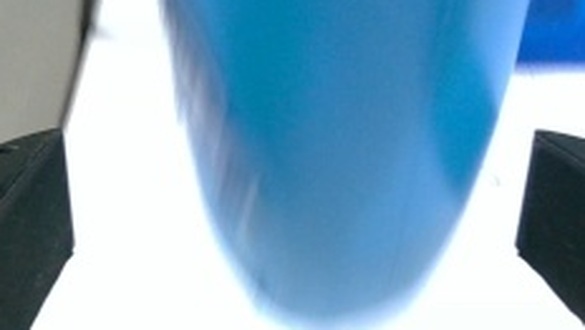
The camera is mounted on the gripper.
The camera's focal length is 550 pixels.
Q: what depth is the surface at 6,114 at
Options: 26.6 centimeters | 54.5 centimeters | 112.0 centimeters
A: 112.0 centimeters
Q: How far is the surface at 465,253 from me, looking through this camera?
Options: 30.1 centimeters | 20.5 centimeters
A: 30.1 centimeters
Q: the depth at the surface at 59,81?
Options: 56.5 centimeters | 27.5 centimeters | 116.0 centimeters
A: 116.0 centimeters
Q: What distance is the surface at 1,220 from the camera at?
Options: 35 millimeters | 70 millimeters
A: 70 millimeters
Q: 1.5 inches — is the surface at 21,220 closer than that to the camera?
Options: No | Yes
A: No
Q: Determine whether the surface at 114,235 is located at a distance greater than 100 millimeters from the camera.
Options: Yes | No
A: Yes
